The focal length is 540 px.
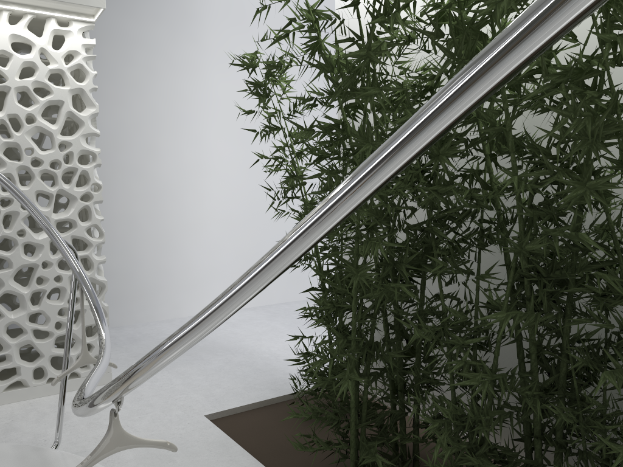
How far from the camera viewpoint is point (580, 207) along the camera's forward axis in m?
2.20

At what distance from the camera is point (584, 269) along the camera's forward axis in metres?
2.32

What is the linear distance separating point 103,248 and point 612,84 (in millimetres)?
6241

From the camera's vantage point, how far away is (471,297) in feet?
8.82

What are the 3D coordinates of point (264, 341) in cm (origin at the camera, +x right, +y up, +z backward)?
(-53, -121, -606)

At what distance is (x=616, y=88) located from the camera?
2.64 metres

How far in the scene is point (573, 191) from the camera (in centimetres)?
191

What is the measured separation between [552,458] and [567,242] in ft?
4.89

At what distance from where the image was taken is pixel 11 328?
20.7 feet

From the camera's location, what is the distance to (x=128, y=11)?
6907 millimetres

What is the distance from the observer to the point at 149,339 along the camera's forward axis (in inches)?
248

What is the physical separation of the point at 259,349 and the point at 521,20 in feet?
17.4

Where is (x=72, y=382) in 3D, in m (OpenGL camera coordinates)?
(-2.03, -1.26, -4.58)

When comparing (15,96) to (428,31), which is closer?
(428,31)

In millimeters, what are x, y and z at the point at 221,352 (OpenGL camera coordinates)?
(-937, -1249, -5636)

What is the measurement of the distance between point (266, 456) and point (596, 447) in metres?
1.99

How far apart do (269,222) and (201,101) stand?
200 cm

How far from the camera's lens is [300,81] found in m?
8.36

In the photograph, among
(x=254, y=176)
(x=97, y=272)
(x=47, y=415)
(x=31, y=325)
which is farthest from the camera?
(x=254, y=176)

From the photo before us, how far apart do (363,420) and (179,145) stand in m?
5.35

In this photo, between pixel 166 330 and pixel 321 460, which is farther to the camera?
pixel 166 330

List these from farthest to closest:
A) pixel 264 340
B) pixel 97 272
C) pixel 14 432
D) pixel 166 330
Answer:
pixel 166 330
pixel 264 340
pixel 97 272
pixel 14 432

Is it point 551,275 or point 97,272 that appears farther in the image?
point 97,272
